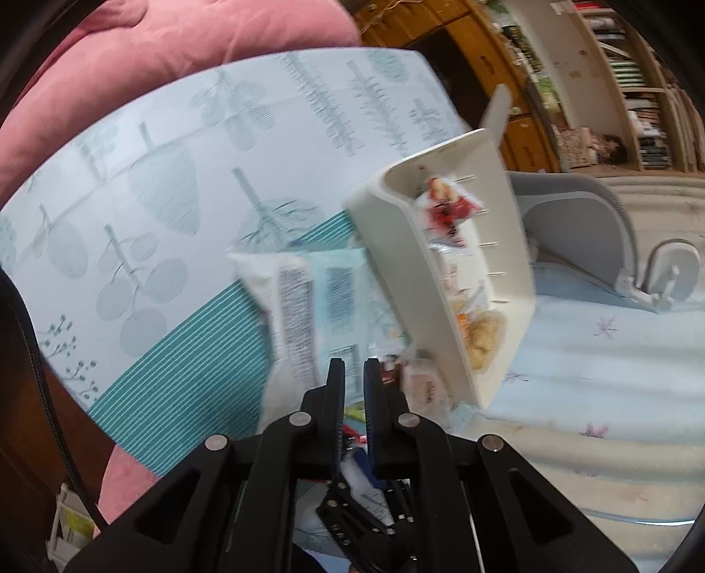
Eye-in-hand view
The pale blue packet at pixel <308, 304> sits 20.9 centimetres from the camera.
The distance of the pale blue packet at pixel <308, 304> from point <323, 232> is about 8.2 centimetres.
The depth at the white tray at pixel <409, 282> is 25.8 centimetres.
Out of the red snack at pixel <447, 212> and point <172, 452>, closest to the camera is point <172, 452>.
The camera is separated from point <332, 325> by 22.7 centimetres.
The depth at point <291, 453> is 6.3 centimetres.
